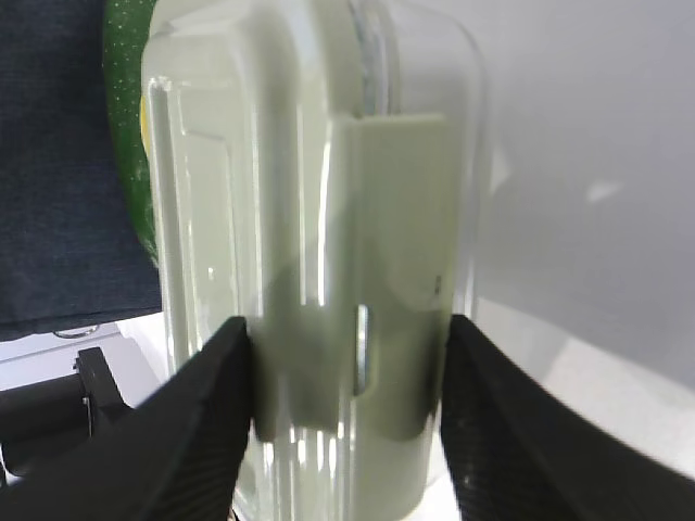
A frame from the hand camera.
**Question:** I'd like to know the distance between pixel (652,376) and the box @ (316,250). Answer in a sentence.
**Answer:** The box @ (316,250) lies at a distance from pixel (652,376) of about 7.7 cm.

**Question:** Find the depth of the box @ (316,250). Answer in a sentence.
**Answer:** The z-distance from the camera to the box @ (316,250) is 9.7 cm.

**Question:** Can you tell how far pixel (90,245) is from the camera? Answer in a sentence.
**Answer:** The photo places pixel (90,245) at a depth of 31.9 cm.

**Question:** Can you tell how far pixel (295,317) is from the camera? Answer in a sentence.
**Answer:** As far as I can tell, pixel (295,317) is 10.4 cm from the camera.

**Question:** Is pixel (436,27) or is pixel (299,270) the farther one from the camera? Answer in a sentence.
**Answer:** Ranking pixel (436,27) and pixel (299,270) by depth, the farther comes out as pixel (436,27).

**Question:** What's the camera depth reading for pixel (375,419)? Answer in a sentence.
**Answer:** The scene depth at pixel (375,419) is 10.8 cm.

**Question:** Estimate the camera's range to pixel (652,376). Answer in a sentence.
**Answer:** In this image, the depth of pixel (652,376) is roughly 11.4 cm.

